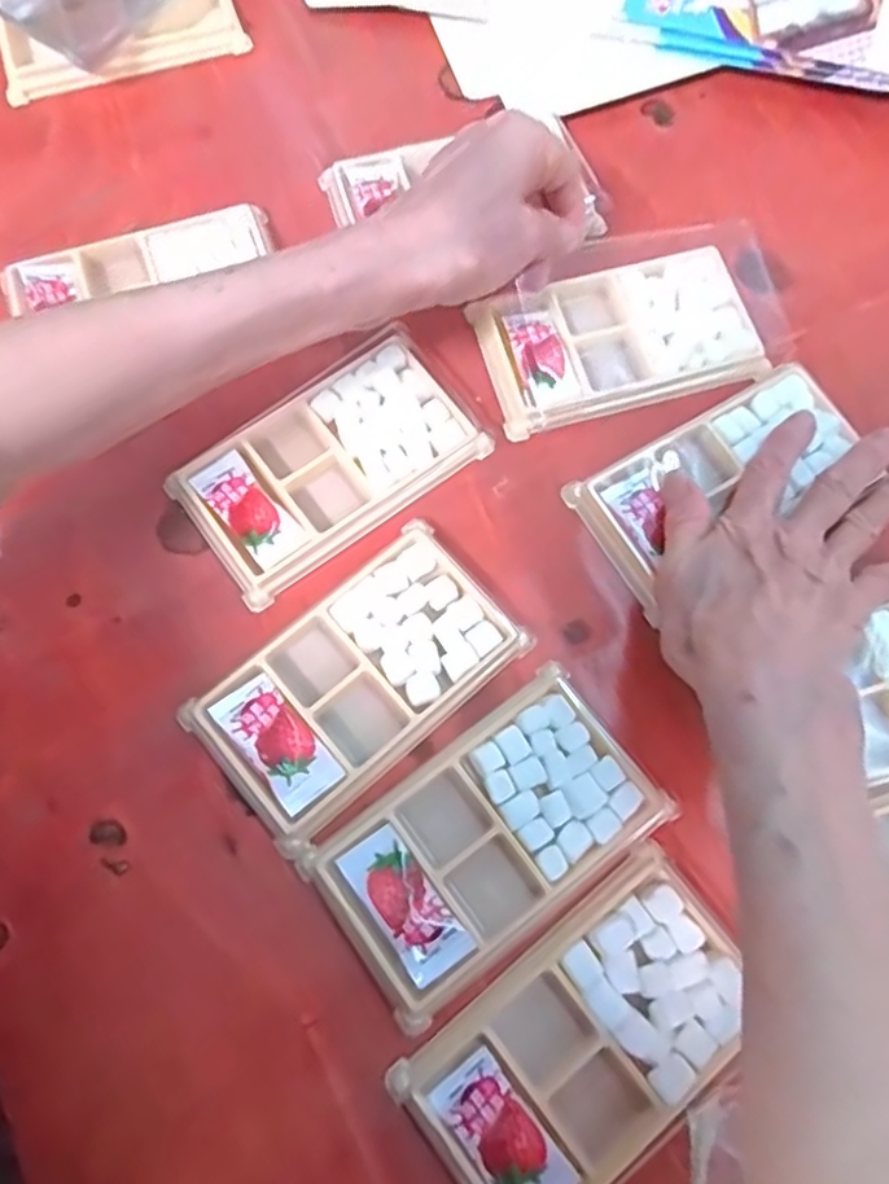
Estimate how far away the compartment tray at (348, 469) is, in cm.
35.9
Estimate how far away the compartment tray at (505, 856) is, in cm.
30.9
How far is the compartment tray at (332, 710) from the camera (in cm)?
32.8
